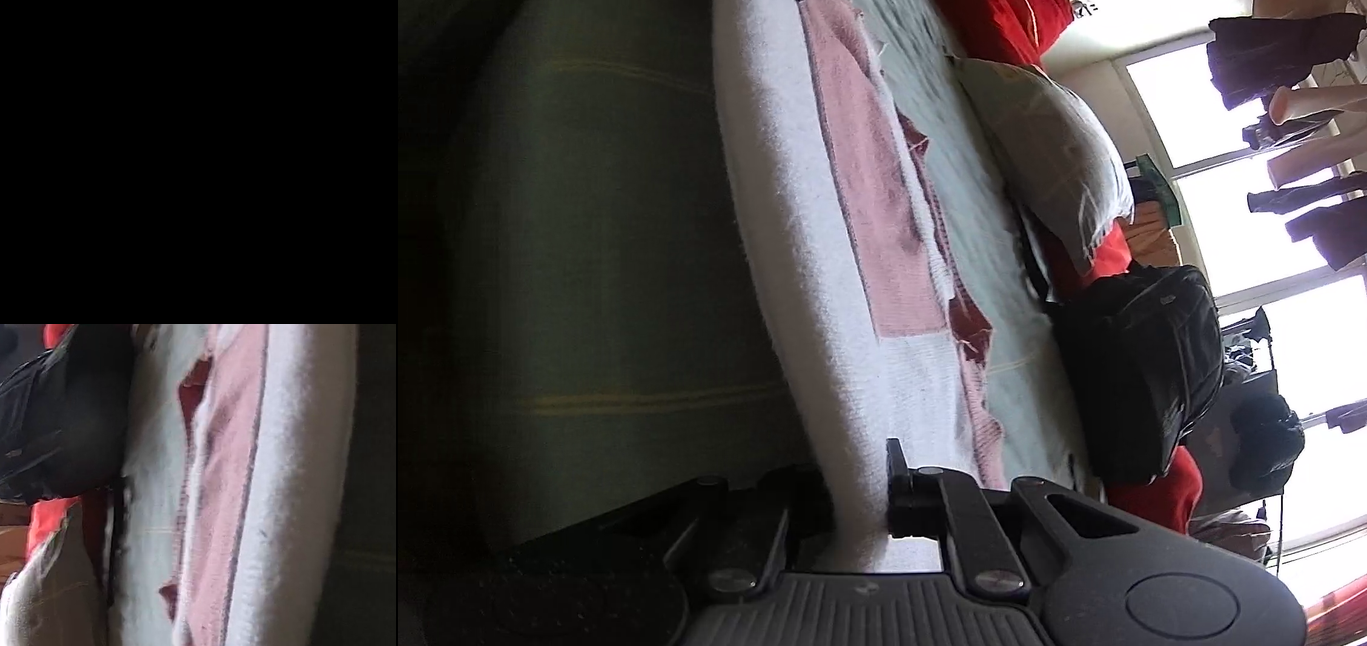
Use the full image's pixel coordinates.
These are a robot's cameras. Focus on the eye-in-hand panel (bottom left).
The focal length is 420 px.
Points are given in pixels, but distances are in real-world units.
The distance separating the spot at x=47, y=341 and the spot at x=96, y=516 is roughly 58.5 cm.
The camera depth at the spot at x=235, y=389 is 24.9 cm.
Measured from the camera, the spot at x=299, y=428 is 9.3 cm away.
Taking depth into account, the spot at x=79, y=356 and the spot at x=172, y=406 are 35.4 cm apart.
